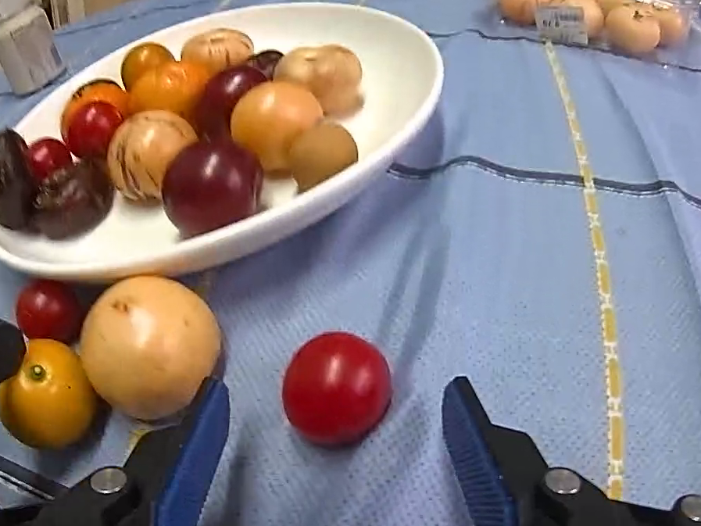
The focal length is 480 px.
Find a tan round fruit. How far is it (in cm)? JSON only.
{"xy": [148, 338], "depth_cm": 13.0}
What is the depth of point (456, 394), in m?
0.114
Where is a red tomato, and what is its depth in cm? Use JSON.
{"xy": [334, 391], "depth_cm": 12.2}
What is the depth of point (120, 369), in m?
0.128
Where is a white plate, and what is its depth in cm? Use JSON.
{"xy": [135, 239], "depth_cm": 19.8}
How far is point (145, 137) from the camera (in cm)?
19.1
